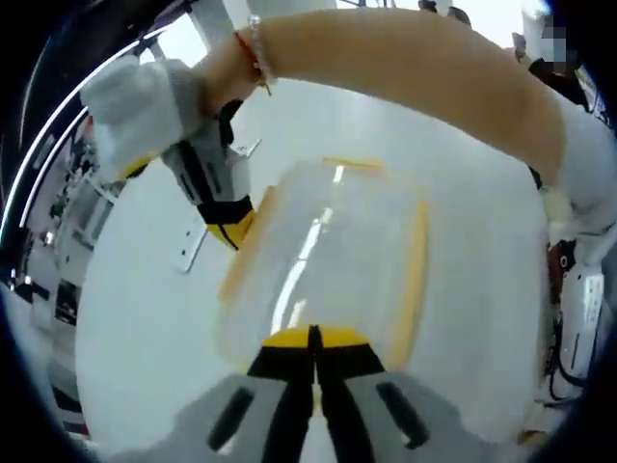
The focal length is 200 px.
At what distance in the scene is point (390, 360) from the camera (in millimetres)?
163

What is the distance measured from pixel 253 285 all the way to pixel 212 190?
132 mm

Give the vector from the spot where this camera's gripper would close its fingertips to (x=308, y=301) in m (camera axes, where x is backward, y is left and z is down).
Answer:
(-0.086, 0.001, 0.025)

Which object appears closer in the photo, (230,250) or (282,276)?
(282,276)

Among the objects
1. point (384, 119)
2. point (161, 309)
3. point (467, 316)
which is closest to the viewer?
point (467, 316)

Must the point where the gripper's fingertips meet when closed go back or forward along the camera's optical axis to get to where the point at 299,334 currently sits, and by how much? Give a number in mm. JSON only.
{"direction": "back", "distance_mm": 29}

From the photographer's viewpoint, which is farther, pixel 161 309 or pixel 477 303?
pixel 161 309

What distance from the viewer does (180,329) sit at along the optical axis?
0.220 metres

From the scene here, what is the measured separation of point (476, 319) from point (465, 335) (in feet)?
0.075

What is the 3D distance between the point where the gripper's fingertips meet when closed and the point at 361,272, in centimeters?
10.5

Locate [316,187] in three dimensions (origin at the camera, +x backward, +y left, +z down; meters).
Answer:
(-0.281, -0.006, -0.061)

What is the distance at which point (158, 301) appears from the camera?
0.248 metres

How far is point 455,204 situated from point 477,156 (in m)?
0.138

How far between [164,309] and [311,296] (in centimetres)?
24.0

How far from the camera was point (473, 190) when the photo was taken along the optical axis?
226 mm

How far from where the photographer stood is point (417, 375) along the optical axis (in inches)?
5.77

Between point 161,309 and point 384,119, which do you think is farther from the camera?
point 384,119

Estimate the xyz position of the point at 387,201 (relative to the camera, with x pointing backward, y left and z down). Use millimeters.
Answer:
(-248, -96, -39)

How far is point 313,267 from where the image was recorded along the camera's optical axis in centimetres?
22.7

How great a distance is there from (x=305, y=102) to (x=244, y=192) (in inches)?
15.24

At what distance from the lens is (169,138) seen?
0.086 metres

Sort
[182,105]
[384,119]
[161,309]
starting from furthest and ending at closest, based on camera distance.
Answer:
1. [384,119]
2. [161,309]
3. [182,105]

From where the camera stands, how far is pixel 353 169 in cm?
28.4

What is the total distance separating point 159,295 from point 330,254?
0.934 ft

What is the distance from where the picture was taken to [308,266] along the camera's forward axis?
0.229 m

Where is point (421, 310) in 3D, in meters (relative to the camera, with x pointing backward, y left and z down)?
(-0.179, -0.114, 0.082)

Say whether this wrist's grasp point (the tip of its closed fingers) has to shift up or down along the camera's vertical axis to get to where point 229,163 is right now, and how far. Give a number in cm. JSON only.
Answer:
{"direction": "up", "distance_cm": 9.7}
